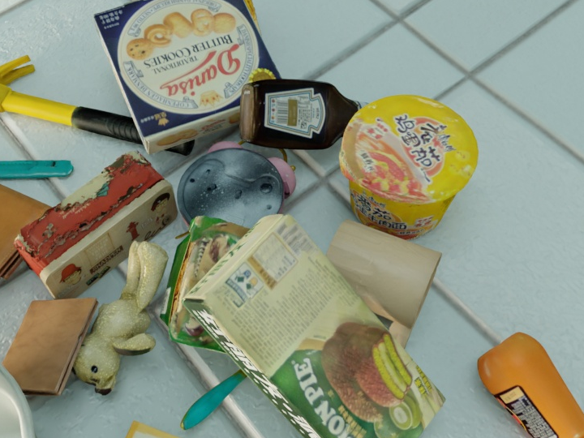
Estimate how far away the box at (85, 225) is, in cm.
81.0
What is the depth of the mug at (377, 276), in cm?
76.3
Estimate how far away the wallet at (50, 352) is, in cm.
74.5
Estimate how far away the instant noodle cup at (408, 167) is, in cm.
80.8
